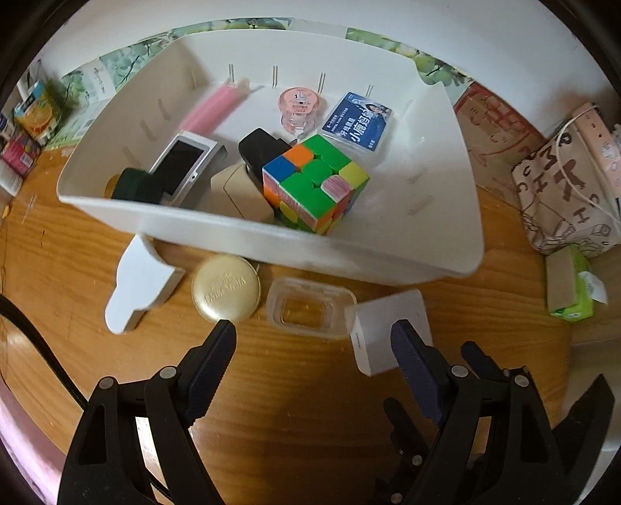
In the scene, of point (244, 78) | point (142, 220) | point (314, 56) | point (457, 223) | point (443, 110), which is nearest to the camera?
point (142, 220)

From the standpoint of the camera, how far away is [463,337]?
19.3 cm

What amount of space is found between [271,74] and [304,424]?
1.220 feet

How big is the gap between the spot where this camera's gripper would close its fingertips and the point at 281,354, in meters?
0.060

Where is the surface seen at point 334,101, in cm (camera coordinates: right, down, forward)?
(2.9, -19.6, 24.9)

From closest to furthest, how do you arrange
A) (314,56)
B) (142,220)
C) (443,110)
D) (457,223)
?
(142,220), (457,223), (443,110), (314,56)

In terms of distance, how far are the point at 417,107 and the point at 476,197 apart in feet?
0.557

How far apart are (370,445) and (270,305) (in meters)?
0.152

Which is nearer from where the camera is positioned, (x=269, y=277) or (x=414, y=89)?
(x=269, y=277)

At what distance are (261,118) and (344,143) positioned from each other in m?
0.108

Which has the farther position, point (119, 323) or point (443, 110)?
point (443, 110)

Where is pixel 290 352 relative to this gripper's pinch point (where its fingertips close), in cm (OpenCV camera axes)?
(-1.6, 3.6, 4.3)

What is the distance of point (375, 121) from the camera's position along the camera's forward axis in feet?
0.668

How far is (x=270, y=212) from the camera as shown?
6.89 inches

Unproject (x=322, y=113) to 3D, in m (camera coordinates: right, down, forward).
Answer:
(0.013, -0.170, 0.241)

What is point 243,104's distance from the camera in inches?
9.18

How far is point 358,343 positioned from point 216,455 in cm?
15.7

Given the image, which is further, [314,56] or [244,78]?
[244,78]

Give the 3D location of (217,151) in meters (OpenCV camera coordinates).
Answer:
(-0.080, -0.093, 0.179)

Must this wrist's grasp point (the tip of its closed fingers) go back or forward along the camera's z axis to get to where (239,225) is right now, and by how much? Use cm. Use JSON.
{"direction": "back", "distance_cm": 2.4}

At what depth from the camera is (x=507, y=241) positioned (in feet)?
0.767

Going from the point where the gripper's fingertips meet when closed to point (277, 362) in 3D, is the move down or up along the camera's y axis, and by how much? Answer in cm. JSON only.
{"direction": "down", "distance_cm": 4.4}

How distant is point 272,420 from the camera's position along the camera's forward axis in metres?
0.156

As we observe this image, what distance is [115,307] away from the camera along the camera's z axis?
145mm

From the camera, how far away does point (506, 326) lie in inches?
7.97

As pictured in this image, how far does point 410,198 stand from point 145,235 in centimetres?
24.9

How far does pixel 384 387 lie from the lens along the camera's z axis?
0.173 meters
